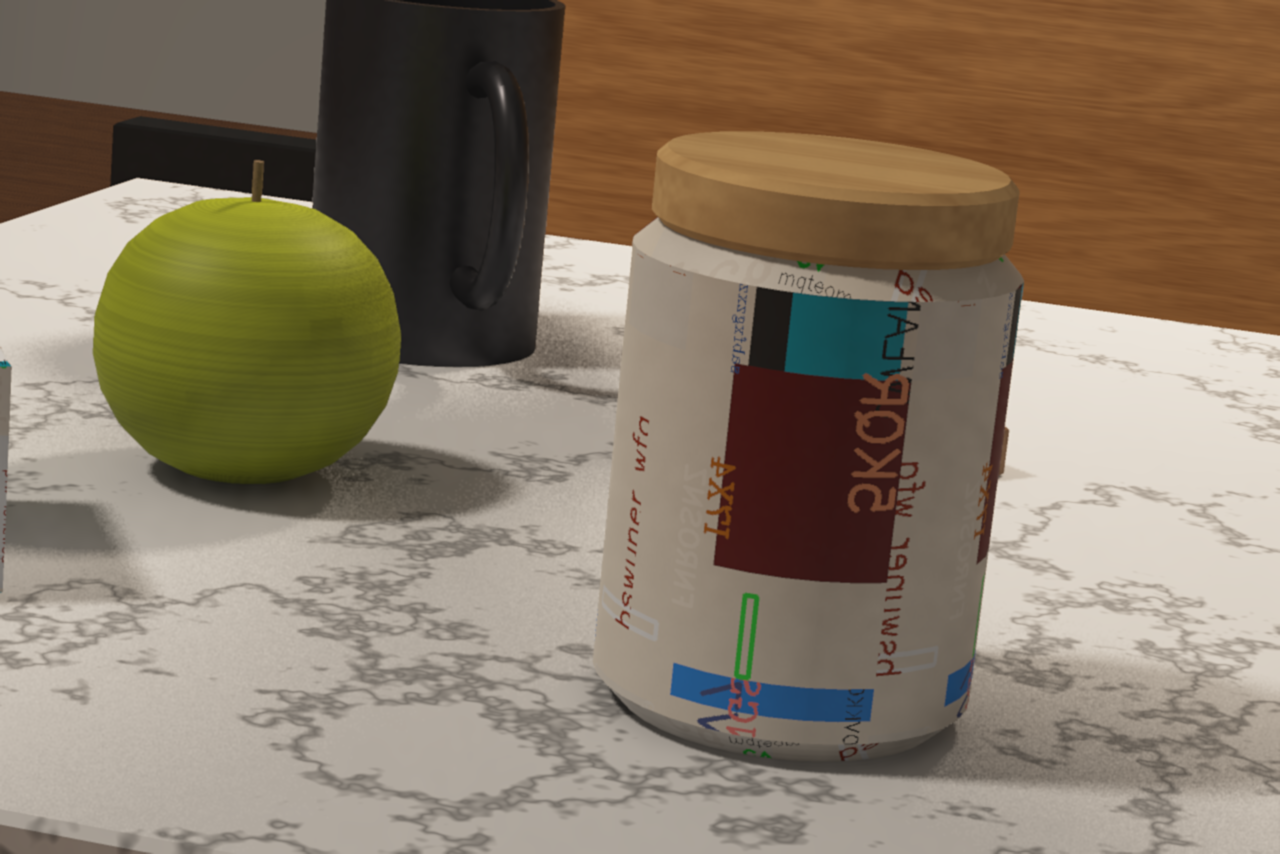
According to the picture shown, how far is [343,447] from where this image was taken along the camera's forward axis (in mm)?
704

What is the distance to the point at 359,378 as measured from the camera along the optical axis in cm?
69.3

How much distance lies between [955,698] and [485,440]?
0.240 metres

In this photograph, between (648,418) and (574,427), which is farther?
(574,427)

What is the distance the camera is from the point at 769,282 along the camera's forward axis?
21.03 inches

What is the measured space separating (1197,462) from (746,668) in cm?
32.0

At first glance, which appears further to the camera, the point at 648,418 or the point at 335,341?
the point at 335,341

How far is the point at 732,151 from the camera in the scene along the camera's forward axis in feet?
1.850

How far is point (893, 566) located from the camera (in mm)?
548

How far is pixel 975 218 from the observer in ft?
1.775

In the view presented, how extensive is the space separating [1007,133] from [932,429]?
815mm

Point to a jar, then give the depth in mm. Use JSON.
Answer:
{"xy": [808, 443], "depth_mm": 538}

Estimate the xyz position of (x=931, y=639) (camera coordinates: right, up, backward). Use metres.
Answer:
(0.058, -0.042, -0.559)

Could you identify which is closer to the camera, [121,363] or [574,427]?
[121,363]

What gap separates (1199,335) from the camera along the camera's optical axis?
1020mm

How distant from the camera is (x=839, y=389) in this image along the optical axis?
0.536m

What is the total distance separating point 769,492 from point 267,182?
3159 mm

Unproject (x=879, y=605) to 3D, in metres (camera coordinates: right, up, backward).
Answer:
(0.047, -0.035, -0.549)
